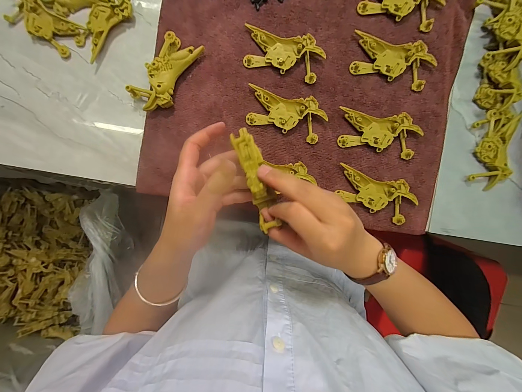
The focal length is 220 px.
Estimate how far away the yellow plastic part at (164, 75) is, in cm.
27.8
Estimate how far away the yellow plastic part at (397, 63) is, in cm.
27.9
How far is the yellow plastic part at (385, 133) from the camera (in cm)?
28.4
